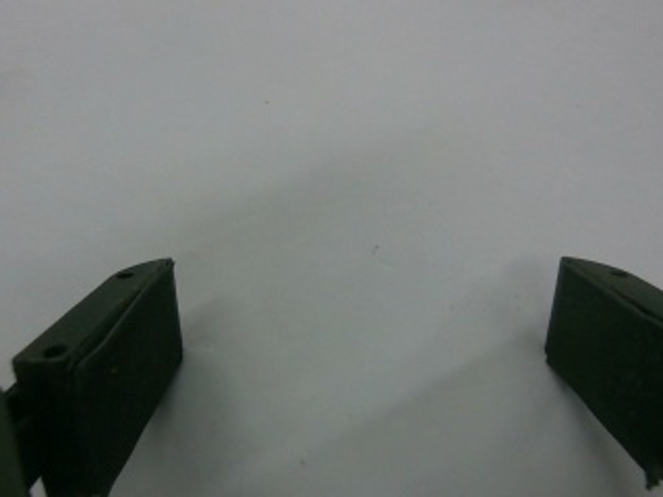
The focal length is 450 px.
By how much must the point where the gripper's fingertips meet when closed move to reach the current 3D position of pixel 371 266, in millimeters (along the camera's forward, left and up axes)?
(25, -4, 2)

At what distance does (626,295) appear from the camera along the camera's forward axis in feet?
0.234

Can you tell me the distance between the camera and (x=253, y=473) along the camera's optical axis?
11.3cm

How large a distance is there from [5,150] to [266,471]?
0.142m

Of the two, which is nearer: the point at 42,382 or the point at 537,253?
the point at 42,382

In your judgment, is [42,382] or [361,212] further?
[361,212]

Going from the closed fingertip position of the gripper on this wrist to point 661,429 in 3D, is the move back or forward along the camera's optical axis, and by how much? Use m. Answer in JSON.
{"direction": "back", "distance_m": 0.051}

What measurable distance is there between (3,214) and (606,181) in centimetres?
20.2

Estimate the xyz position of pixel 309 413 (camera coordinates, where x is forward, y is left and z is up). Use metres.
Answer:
(0.120, 0.006, -0.044)

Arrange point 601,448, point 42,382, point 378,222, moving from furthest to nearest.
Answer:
point 378,222 > point 601,448 > point 42,382

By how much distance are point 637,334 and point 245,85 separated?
0.494 ft

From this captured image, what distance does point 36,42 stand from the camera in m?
0.181

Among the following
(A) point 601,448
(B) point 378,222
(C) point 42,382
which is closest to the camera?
(C) point 42,382

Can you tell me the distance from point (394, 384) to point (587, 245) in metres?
0.076

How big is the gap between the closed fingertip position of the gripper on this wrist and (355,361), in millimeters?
27

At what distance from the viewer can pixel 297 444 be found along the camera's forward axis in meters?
0.116

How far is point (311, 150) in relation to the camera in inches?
6.21

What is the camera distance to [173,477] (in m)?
0.108

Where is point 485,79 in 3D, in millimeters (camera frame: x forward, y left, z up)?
(173, -59, 65)

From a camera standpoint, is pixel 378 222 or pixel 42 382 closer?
pixel 42 382

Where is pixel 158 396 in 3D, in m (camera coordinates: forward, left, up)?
(0.093, 0.036, -0.031)

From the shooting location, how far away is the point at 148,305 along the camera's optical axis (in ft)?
0.281

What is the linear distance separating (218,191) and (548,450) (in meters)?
0.123

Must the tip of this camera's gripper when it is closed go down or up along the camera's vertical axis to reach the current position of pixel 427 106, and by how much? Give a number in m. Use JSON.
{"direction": "up", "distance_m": 0.060}

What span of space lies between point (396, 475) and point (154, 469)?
5.9 cm

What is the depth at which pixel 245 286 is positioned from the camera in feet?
0.446

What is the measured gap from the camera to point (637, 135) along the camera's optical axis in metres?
0.161
